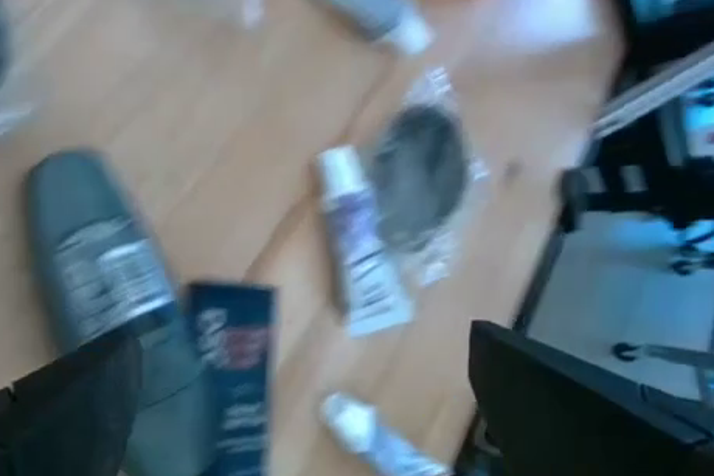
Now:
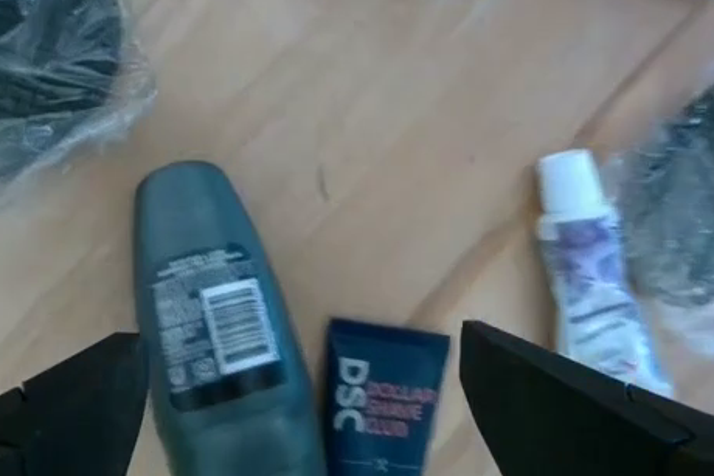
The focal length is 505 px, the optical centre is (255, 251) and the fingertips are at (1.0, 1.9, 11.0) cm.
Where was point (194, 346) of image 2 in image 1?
[100, 300]
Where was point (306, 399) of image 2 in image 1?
[189, 335]
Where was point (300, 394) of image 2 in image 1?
[184, 329]
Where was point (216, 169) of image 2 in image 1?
[93, 158]
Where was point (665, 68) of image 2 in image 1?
[381, 97]
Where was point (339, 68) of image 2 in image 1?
[177, 82]
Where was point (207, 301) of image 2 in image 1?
[106, 263]
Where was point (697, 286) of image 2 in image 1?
[416, 237]
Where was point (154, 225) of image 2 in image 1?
[48, 202]
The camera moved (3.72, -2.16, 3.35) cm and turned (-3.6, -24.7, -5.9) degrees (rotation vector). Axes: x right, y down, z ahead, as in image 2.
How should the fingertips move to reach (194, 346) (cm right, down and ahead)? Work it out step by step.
In image 1: (100, 300)
Lens distortion: small
Without the rotation = (100, 300) rotated by (3.6, 24.7, 5.9) degrees = (320, 262)
Parallax in x = 320 - 194 = 126 px
Pixels from centre = 320 - 255 = 65 px
Depth = (focal length · move right - pixels from centre · move ahead) / parallax = (505 · 3.72 - 65 · 3.35) / 126 = (1878.6 - 217.75) / 126 = 1660.85 / 126 = 13.2 cm
Right of the camera = (x - centre x) · depth / focal length = (194 - 255) · 13.2 / 505 = -1.6 cm
Down from the camera = (y - centre y) · depth / focal length = (346 - 251) · 13.2 / 505 = 2.5 cm
Offset = (right, down, depth) - fingertips = (-1.6, 2.5, 13.2) - (1.0, 1.9, 11.0) = (-2.6, 0.6, 2.2) cm
Is that point where the fingertips would close? no
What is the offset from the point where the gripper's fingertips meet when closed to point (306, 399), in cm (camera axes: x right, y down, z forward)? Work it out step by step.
In image 1: (189, 335)
Lens distortion: small
Without the rotation = (189, 335) rotated by (3.6, 24.7, 5.9) degrees = (404, 309)
Parallax in x = 404 - 306 = 98 px
Pixels from centre = 404 - 255 = 149 px
Depth = (focal length · move right - pixels from centre · move ahead) / parallax = (505 · 3.72 - 149 · 3.35) / 98 = (1878.6 - 499.15) / 98 = 1379.45 / 98 = 14.1 cm
Right of the camera = (x - centre x) · depth / focal length = (306 - 255) · 14.1 / 505 = 1.4 cm
Down from the camera = (y - centre y) · depth / focal length = (399 - 251) · 14.1 / 505 = 4.1 cm
Offset = (right, down, depth) - fingertips = (1.4, 4.1, 14.1) - (1.0, 1.9, 11.0) = (0.4, 2.2, 3.1) cm
Is that point where the fingertips would close? no
